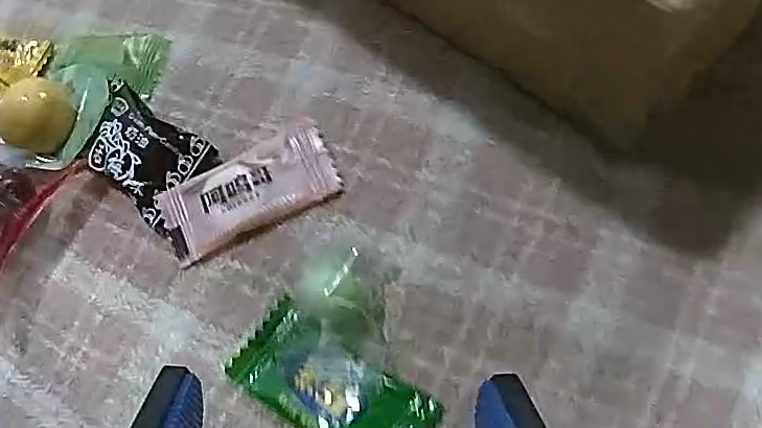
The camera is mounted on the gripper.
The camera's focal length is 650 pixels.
**If you reflected this image in a mirror held along its side edge, would the reflection show the green packet at pixel column 339, row 397 to the left or right of the black packet at pixel column 144, row 151?**
Left

**If you nudge a selection box from the yellow ball candy at pixel column 32, row 114 to the green packet at pixel column 339, row 397 on this image using arrow keys, do you press left or right?**
Right

**Pushing the black packet at pixel column 144, row 151 rightward: does that bring it nearer the image centre?**
Yes

**Compared with the yellow ball candy at pixel column 32, row 114, does the green packet at pixel column 339, row 397 have more room between it and the photo's bottom edge?**
No

